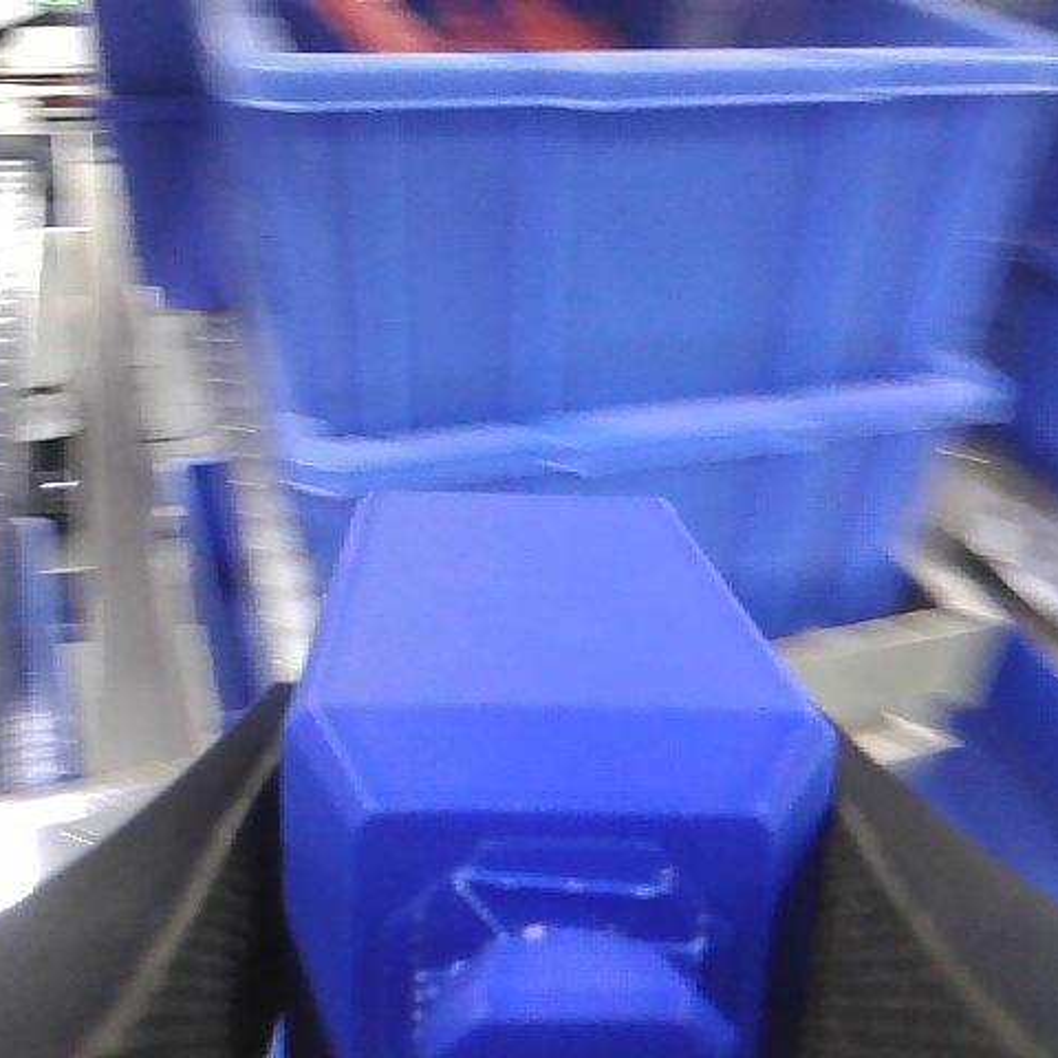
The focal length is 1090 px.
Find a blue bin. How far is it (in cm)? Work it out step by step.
Position in the image: (558, 770)
Edges: (283, 775), (832, 775)
Size in the image = 832 − 283 = 549 px
Real size ≈ 4.5 cm
Distance from the camera = focal length × real size / size in the image = 1090 × 4.5 / 549 = 8.9 cm
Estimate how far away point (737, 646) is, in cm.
10.2
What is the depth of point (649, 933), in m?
0.08
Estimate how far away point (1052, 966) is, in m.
0.07
